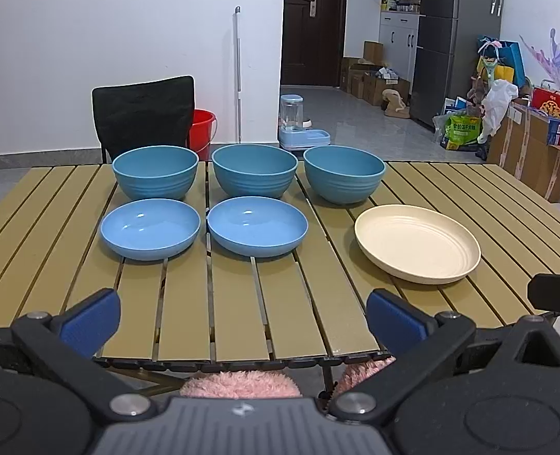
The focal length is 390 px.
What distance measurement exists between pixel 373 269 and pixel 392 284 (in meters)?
0.037

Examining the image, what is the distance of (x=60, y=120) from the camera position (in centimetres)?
185.1

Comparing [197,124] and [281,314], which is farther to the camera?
[197,124]

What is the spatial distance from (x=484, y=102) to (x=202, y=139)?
1.733m

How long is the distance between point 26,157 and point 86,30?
2.732ft

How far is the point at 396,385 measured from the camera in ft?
0.229

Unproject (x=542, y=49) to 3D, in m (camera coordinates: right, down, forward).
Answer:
(1.974, -1.238, 2.151)

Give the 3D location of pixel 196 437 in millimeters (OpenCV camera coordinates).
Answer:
(-12, 32, 53)

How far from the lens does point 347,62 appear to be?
4.146 m

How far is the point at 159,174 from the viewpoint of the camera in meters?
0.699

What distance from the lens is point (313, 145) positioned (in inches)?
86.36

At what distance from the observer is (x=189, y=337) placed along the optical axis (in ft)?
1.308

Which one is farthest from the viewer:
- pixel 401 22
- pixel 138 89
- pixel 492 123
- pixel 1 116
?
pixel 401 22

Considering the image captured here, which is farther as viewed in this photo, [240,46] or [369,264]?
[240,46]

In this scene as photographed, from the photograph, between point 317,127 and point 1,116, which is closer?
point 1,116

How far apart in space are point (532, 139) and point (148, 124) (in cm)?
201.4

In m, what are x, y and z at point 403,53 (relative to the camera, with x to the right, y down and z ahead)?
(1.349, -1.806, 3.683)

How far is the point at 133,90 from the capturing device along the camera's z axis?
1.132 meters

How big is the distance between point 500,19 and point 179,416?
351.3 centimetres

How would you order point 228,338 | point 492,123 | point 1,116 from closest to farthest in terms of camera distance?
point 228,338 → point 1,116 → point 492,123

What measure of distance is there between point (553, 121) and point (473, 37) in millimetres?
1243

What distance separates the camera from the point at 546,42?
2095mm

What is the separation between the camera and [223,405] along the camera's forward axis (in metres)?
0.061
